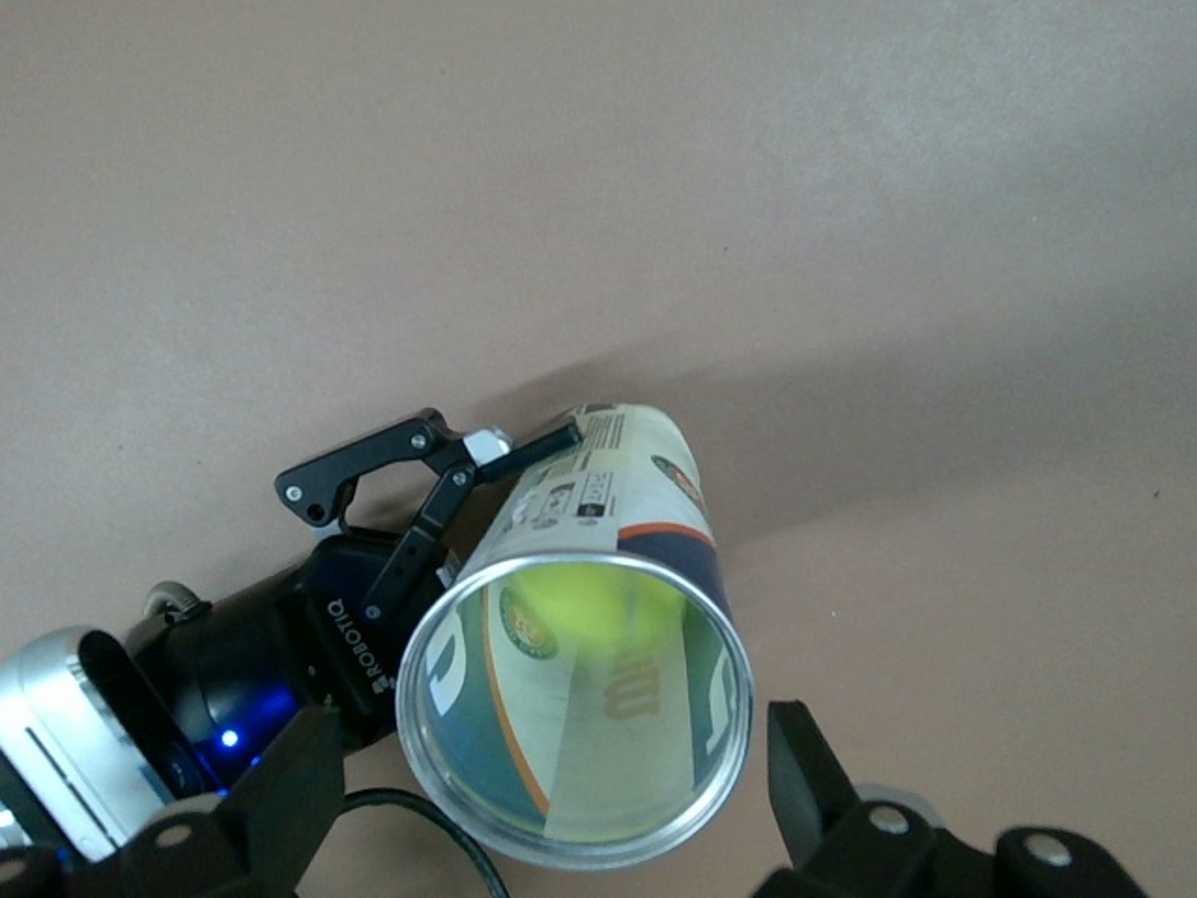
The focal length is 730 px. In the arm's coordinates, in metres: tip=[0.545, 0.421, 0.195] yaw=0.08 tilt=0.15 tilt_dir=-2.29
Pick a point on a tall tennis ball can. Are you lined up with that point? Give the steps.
Tall tennis ball can: at (575, 691)
Where the gripper would land: (592, 584)
Gap right in the picture ≈ -0.004 m
Gap up in the picture ≈ -0.026 m
Picture right, in the arm's axes = (cos(yaw), sin(yaw)) = (cos(0.08), sin(0.08)) = (0.997, 0.080)
Picture up, in the arm's axes = (-sin(yaw), cos(yaw)) = (-0.080, 0.997)
Move = gap right · picture right + gap up · picture up = -0.004 · (0.997, 0.080) + (-0.026) · (-0.080, 0.997) = (-0.002, -0.026) m
Goal = tip + move = (0.545, 0.421) + (-0.002, -0.026) = (0.543, 0.395) m
Distance to move = √((-0.002)² + (-0.026)²) = 0.026 m
Lined up (within 0.02 m)? 0.026 ≥ 0.02, so no
